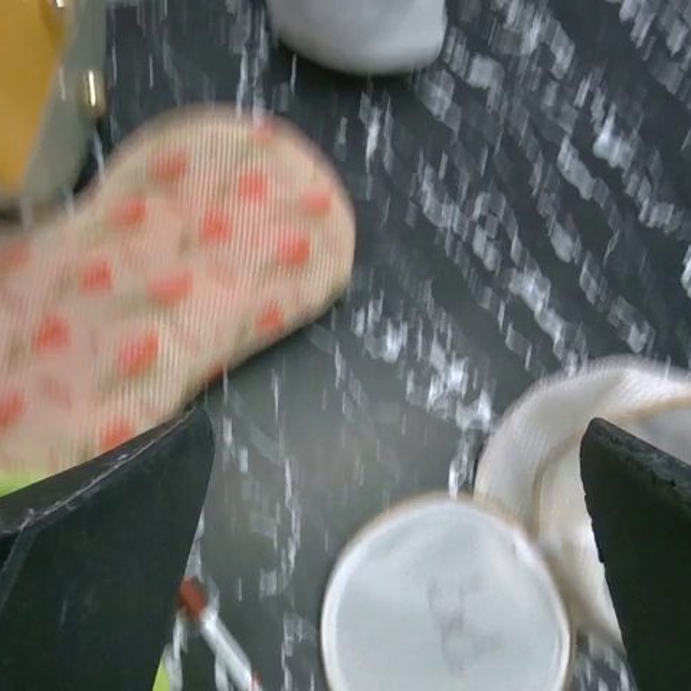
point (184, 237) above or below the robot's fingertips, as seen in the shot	above
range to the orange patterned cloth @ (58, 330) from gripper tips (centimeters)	30.2
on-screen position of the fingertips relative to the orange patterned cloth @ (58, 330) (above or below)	below
